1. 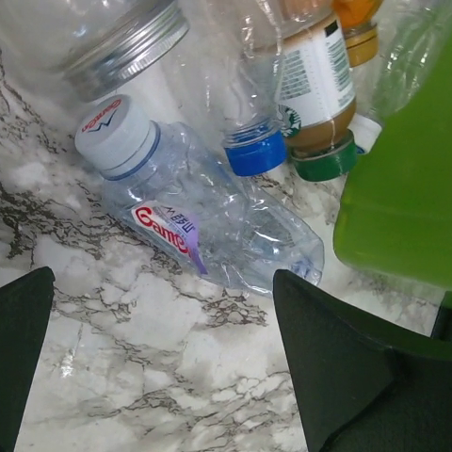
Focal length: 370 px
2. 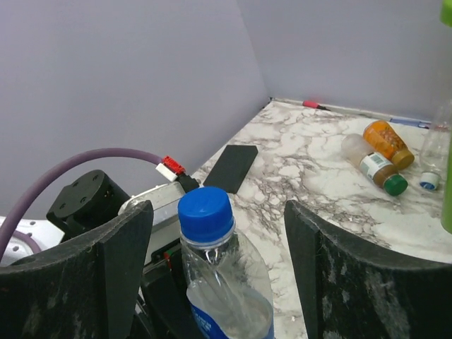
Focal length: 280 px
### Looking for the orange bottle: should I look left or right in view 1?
Right

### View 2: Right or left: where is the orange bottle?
Right

